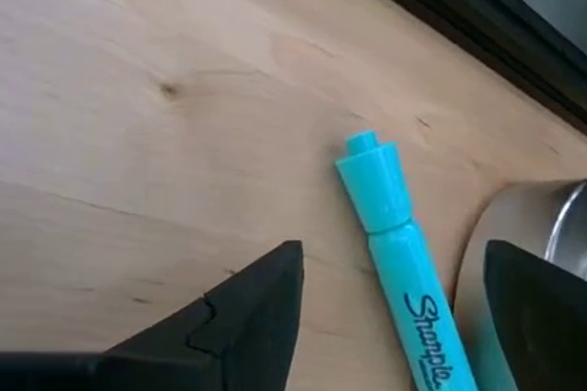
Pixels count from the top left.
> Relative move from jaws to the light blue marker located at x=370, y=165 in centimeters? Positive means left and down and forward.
[0.1, -1.5, 2.6]
